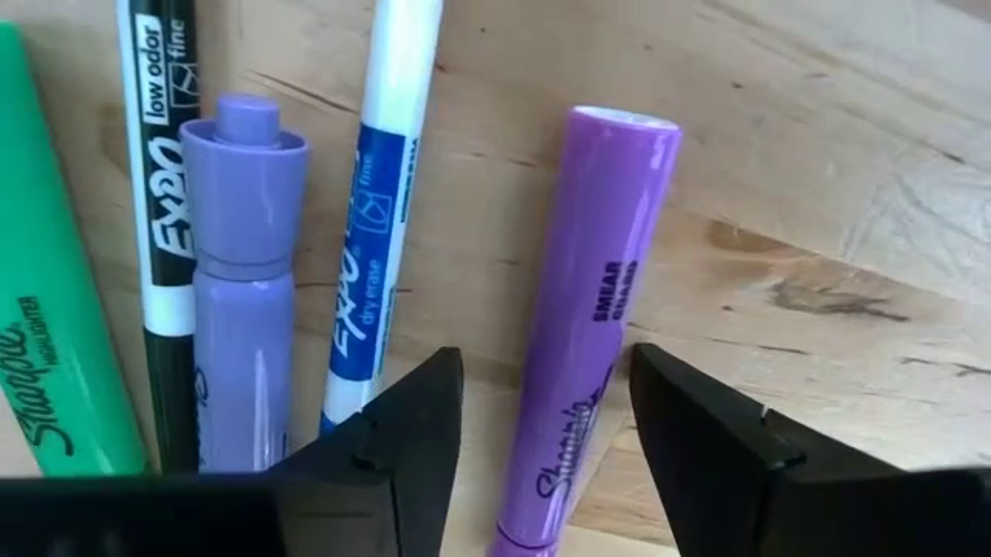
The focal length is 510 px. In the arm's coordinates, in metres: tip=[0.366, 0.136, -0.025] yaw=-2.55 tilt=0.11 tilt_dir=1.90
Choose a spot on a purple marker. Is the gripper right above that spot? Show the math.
Purple marker: at (589, 310)
Going straight down, the gripper lands at: (547, 366)
Offset right in the image ≈ 0.005 m
Offset up in the image ≈ 0.022 m
Image right, in the arm's axes = (cos(yaw), sin(yaw)) = (cos(-2.55), sin(-2.55)) = (-0.830, -0.558)
Image up, in the arm's axes = (-sin(yaw), cos(yaw)) = (0.558, -0.830)
Move = offset right × image right + offset up × image up = 0.005 × (-0.830, -0.558) + 0.022 × (0.558, -0.830) = (0.008, -0.021) m
Goal = tip + move = (0.366, 0.136) + (0.008, -0.021) = (0.374, 0.115) m
Distance to move = √(0.008² + (-0.021)²) = 0.022 m
Lined up (within 0.02 m)? 0.022 ≥ 0.02, so no
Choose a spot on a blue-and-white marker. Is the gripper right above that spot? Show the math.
Blue-and-white marker: at (380, 201)
Going straight down, the gripper lands at: (547, 366)
Offset right in the image ≈ -0.030 m
Offset up in the image ≈ 0.040 m
Image right, in the arm's axes = (cos(yaw), sin(yaw)) = (cos(-2.55), sin(-2.55)) = (-0.830, -0.558)
Image up, in the arm's axes = (-sin(yaw), cos(yaw)) = (0.558, -0.830)
Move = offset right × image right + offset up × image up = -0.030 × (-0.830, -0.558) + 0.040 × (0.558, -0.830) = (0.047, -0.016) m
Goal = tip + move = (0.366, 0.136) + (0.047, -0.016) = (0.413, 0.120) m
Distance to move = √(0.047² + (-0.016)²) = 0.050 m
Lined up (within 0.02 m)? 0.050 ≥ 0.02, so no
